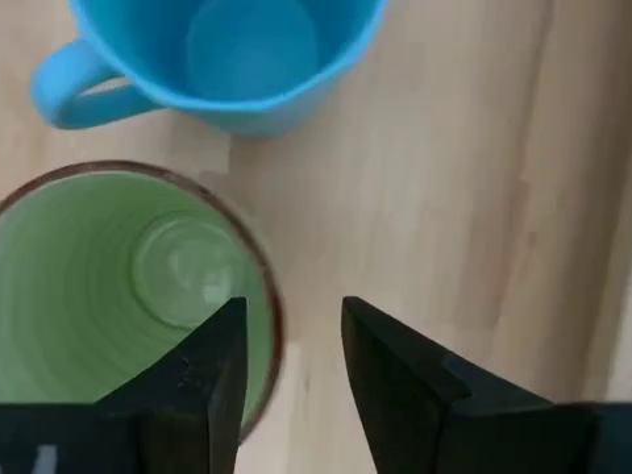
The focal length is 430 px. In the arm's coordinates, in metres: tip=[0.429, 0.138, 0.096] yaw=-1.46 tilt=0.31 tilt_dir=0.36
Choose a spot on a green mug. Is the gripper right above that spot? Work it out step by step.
Green mug: at (104, 303)
Spot straight below the gripper: (295, 267)
Gap right in the picture ≈ -0.081 m
Gap up in the picture ≈ -0.012 m
Picture right, in the arm's axes = (cos(yaw), sin(yaw)) = (cos(-1.46), sin(-1.46)) = (0.111, -0.994)
Picture up, in the arm's axes = (-sin(yaw), cos(yaw)) = (0.994, 0.111)
Move = gap right · picture right + gap up · picture up = -0.081 · (0.111, -0.994) + (-0.012) · (0.994, 0.111) = (-0.021, 0.079) m
New position = tip + move = (0.429, 0.138) + (-0.021, 0.079) = (0.408, 0.217) m
Length of the move = √((-0.021)² + 0.079²) = 0.082 m
Lined up (within 0.02 m)? 0.082 ≥ 0.02, so no
